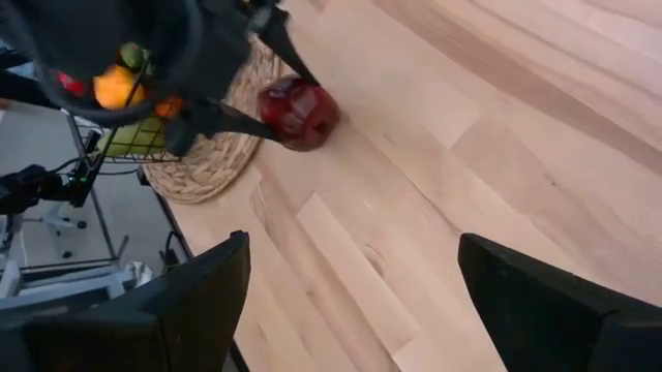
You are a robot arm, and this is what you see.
Query: Please give distance of the fruit at (114, 84) from the dark red apple at (300, 112). Use inches. Leave out the unit.
Result: 10.6
Query: Could you tell me whether the dark red apple at (300, 112) would fit into a gap 2.3 in wide? Reply YES or NO.
Result: NO
Query: Let me know the depth of the fruit at (114, 84). Use inches. Leave out the unit.
Result: 16.5
